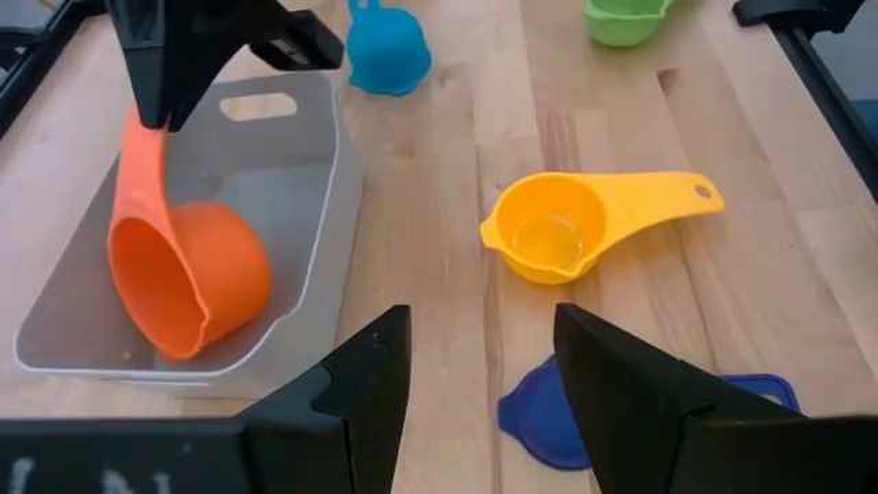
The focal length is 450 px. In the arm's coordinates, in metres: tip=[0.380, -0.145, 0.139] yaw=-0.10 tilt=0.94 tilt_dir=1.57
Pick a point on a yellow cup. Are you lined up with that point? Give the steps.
Yellow cup: pixel (565, 213)
Spot straight below the gripper: (501, 439)
Error right in the image ≈ 0.048 m
Error up in the image ≈ 0.124 m
Image right, in the arm's axes = (cos(yaw), sin(yaw)) = (cos(-0.10), sin(-0.10)) = (0.995, -0.100)
Image up, in the arm's axes = (-sin(yaw), cos(yaw)) = (0.100, 0.995)
Move = error right * image right + error up * image up = 0.048 * (0.995, -0.100) + 0.124 * (0.100, 0.995) = (0.060, 0.119) m
Target = tip + move = (0.380, -0.145) + (0.060, 0.119) = (0.440, -0.026) m
Length of the move = sqrt(0.060^2 + 0.119^2) = 0.133 m
Lined up (within 0.02 m)? 0.133 >= 0.02, so no
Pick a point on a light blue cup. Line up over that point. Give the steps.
Light blue cup: pixel (388, 52)
Spot straight below the gripper: (501, 439)
Error right in the image ≈ -0.069 m
Error up in the image ≈ 0.284 m
Image right, in the arm's axes = (cos(yaw), sin(yaw)) = (cos(-0.10), sin(-0.10)) = (0.995, -0.100)
Image up, in the arm's axes = (-sin(yaw), cos(yaw)) = (0.100, 0.995)
Move = error right * image right + error up * image up = -0.069 * (0.995, -0.100) + 0.284 * (0.100, 0.995) = (-0.040, 0.289) m
Target = tip + move = (0.380, -0.145) + (-0.040, 0.289) = (0.340, 0.144) m
Length of the move = sqrt((-0.040)^2 + 0.289^2) = 0.292 m
Lined up already (within 0.02 m)? 0.292 >= 0.02, so no
